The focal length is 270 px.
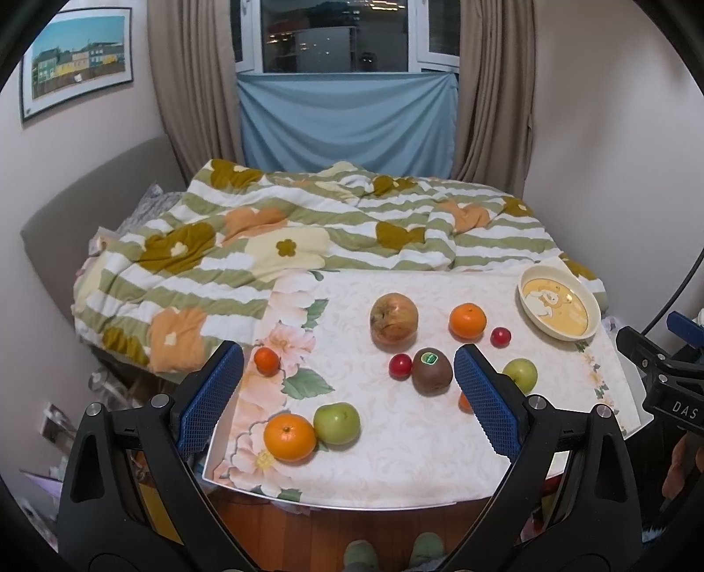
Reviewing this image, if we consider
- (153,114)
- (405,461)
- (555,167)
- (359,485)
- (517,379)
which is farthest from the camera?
(153,114)

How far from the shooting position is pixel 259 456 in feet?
0.837

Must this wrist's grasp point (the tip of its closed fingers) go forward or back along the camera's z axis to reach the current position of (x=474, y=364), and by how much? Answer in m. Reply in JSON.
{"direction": "back", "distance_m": 0.038}

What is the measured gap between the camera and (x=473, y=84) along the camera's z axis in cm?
107.5

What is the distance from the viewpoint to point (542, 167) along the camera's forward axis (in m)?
1.101

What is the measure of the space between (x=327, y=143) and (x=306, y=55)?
1.912 feet

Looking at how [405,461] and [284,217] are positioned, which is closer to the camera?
[405,461]

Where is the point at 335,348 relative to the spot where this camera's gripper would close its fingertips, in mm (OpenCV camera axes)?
(-22, 80, 254)

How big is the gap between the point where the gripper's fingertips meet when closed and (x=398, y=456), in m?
0.230

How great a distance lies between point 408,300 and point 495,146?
144.4 cm

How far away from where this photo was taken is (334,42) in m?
1.138

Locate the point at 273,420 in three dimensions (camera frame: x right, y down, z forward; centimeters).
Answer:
(-8.5, 16.8, 25.9)

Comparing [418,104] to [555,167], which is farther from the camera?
[418,104]

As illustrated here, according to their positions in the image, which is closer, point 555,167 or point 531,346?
point 531,346

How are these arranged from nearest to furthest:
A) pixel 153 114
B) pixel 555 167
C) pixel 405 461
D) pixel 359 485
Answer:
pixel 359 485 → pixel 405 461 → pixel 555 167 → pixel 153 114

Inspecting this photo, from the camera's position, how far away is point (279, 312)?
1.445ft

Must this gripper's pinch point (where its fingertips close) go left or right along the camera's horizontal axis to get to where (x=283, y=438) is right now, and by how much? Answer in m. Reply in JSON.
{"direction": "left", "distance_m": 0.071}

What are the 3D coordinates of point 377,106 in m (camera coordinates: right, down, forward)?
(0.157, -0.944, 1.365)

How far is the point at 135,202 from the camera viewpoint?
1.004m

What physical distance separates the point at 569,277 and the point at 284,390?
0.584 metres

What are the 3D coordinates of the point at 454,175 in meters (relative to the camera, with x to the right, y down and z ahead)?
(0.638, -0.581, 1.516)

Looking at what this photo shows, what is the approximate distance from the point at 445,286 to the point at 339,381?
0.870 ft

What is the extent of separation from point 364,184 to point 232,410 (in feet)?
3.674

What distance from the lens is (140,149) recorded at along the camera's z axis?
1009 mm

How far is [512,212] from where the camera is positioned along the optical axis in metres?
1.073

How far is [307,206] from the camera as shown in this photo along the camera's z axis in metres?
1.029

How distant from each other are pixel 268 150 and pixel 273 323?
1442mm
